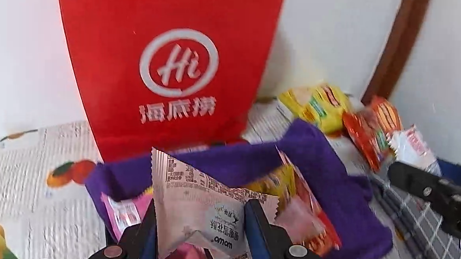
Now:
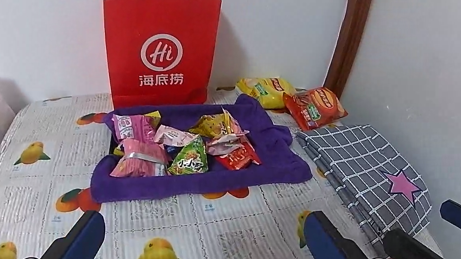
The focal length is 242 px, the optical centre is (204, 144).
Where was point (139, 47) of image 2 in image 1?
[137, 55]
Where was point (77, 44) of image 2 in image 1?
[32, 51]
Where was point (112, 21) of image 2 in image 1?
[78, 9]
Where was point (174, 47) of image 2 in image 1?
[203, 54]
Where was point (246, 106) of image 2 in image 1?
[304, 140]
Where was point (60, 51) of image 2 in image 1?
[9, 66]
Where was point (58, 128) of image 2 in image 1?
[22, 196]
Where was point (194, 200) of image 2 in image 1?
out of view
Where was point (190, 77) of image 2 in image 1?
[227, 101]
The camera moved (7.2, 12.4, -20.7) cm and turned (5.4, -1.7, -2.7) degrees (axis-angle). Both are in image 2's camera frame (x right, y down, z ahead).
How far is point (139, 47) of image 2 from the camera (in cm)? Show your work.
Same point in image 1: (137, 55)
Lens distortion: too large to triangulate
Depth by eye ≈ 44.1 cm
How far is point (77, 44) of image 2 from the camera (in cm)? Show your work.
Same point in image 1: (32, 51)
Lens distortion: too large to triangulate
Depth by eye ≈ 50.5 cm
